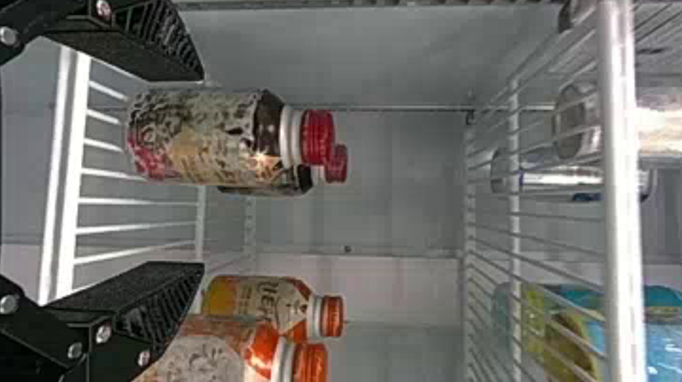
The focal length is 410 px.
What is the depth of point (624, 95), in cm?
19.0
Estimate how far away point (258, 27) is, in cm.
29.3
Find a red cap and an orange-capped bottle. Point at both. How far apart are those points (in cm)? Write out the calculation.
Red cap: pixel (317, 133), depth ≈ 26.4 cm
Orange-capped bottle: pixel (275, 299), depth ≈ 37.0 cm
Difference across the image ≈ 14.8 cm
Depth difference = 37.0 - 26.4 = 10.6 cm
Total distance = √(difference across the image² + depth difference²) = √(14.8² + 10.6²) = 18.2 cm
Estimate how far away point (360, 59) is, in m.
0.36
